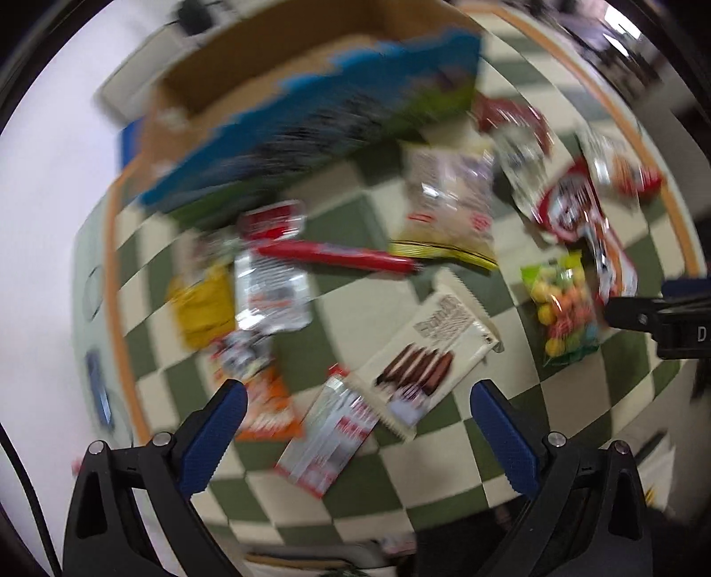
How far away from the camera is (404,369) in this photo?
205 millimetres

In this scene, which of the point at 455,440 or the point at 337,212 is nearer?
the point at 455,440

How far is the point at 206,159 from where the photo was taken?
5.84 inches

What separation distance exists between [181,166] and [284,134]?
76 millimetres

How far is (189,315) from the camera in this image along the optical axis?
0.22m

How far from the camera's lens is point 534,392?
18.1cm

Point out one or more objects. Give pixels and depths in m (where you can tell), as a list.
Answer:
- green-and-cream checkered table [449, 488]: 0.187 m
- red-and-white wrapper [330, 444]: 0.212 m
- white chocolate-stick packet [430, 351]: 0.202 m
- phone [99, 390]
- open cardboard box [310, 102]: 0.140 m

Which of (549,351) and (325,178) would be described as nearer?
(549,351)

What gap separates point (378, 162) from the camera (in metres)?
0.22

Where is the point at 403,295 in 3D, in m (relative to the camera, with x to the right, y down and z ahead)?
(0.036, -0.006, 0.211)

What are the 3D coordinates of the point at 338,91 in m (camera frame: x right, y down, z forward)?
(-0.012, -0.136, 0.138)

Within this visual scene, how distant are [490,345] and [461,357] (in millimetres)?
26

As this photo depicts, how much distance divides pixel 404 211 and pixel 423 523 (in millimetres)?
284

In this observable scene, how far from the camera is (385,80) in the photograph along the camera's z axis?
13.7 centimetres

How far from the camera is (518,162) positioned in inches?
7.65

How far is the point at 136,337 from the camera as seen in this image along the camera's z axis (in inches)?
11.05

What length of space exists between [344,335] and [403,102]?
0.631ft
